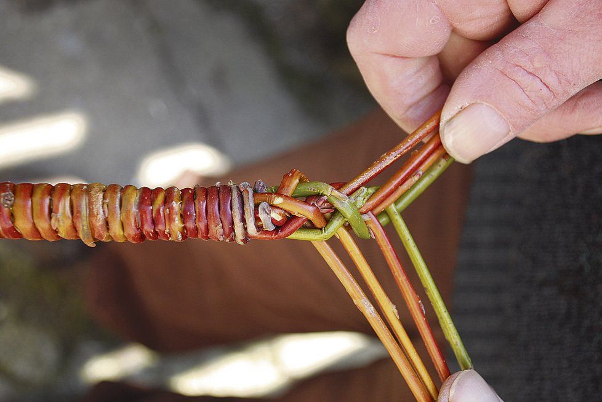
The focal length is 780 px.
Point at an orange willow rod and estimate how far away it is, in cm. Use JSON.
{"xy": [409, 297], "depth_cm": 17.5}
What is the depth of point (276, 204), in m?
0.160
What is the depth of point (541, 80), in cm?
16.9
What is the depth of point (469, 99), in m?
0.174
